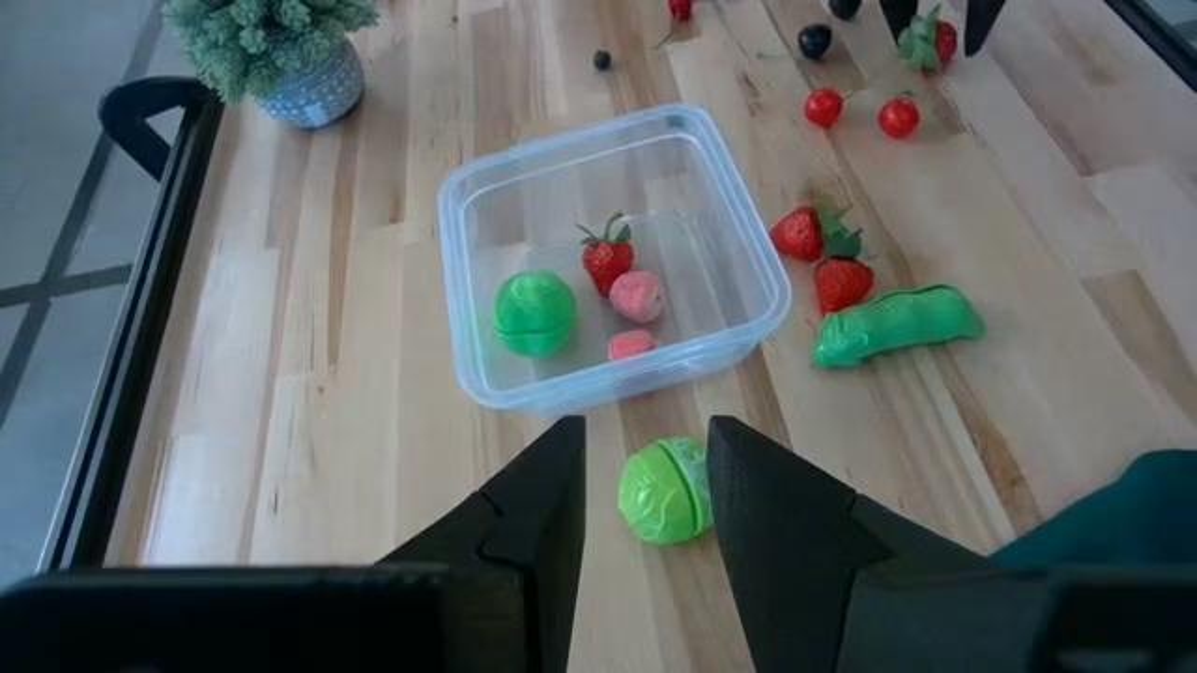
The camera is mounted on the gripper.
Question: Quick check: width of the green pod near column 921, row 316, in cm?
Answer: roughly 2.8cm

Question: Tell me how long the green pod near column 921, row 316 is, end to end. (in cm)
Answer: Approximately 8.3cm.

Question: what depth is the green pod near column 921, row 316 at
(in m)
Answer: Estimated at 0.321m.

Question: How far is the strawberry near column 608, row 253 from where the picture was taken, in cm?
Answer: 36.0cm.

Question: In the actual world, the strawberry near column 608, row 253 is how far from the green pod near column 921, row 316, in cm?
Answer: The distance is about 17.5cm.

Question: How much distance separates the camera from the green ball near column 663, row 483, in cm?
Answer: The camera is 29.2cm from the green ball near column 663, row 483.

